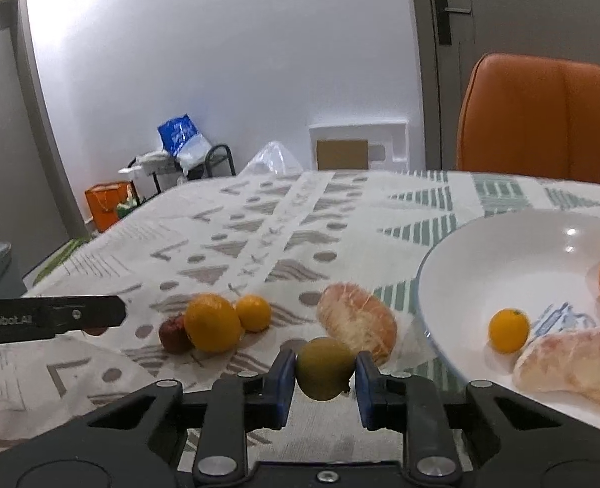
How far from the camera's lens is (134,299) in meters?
0.30

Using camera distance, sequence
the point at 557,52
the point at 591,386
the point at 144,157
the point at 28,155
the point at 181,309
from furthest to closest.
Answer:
the point at 28,155 → the point at 144,157 → the point at 557,52 → the point at 181,309 → the point at 591,386

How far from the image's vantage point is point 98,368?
0.24 meters

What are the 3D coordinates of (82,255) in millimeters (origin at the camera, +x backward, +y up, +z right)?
(-418, -10, -276)

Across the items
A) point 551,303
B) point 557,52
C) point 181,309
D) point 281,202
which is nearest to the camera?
point 551,303

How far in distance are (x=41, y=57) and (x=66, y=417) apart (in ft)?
9.20

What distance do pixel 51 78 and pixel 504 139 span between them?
9.153 ft

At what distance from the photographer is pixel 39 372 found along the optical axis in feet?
0.78

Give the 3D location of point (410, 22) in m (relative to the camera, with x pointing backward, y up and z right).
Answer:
(-1.325, 0.938, 0.442)

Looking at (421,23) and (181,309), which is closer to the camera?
(181,309)

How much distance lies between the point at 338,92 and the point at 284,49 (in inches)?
13.09

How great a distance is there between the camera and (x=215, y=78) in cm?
177.1

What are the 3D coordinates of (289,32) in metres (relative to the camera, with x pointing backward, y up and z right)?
(-1.528, 0.975, -0.063)

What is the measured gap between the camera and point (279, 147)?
1.69 metres

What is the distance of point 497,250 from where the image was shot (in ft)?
0.79

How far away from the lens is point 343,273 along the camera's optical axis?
0.930 feet

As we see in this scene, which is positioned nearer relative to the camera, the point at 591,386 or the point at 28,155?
the point at 591,386

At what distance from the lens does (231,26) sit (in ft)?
5.23

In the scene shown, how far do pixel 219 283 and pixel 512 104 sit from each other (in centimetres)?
57.2

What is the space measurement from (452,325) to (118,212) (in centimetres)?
235.5

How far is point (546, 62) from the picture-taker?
0.55 metres

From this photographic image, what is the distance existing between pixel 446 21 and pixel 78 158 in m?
2.52
